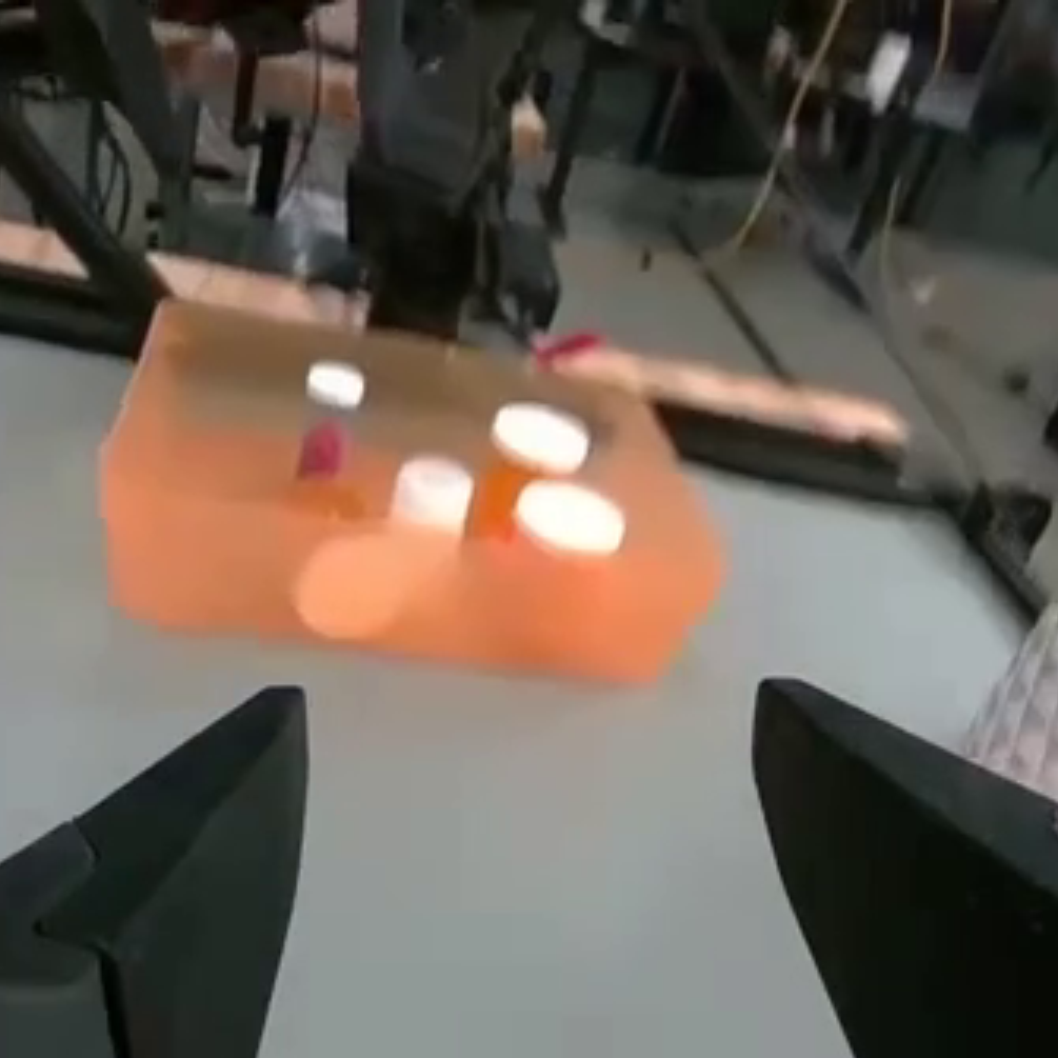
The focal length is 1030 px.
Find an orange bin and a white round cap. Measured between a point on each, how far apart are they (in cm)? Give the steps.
Orange bin: at (266, 554), depth ≈ 38.6 cm
White round cap: at (437, 484), depth ≈ 42.1 cm
Offset in the image plane ≈ 6.9 cm
Depth offset = 42.1 − 38.6 = 3.5 cm
Total distance = √(offset in the image plane² + depth offset²) = √(6.9² + 3.5²) = 7.7 cm
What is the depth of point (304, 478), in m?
0.509
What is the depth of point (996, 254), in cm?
423.4
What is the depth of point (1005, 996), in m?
0.067
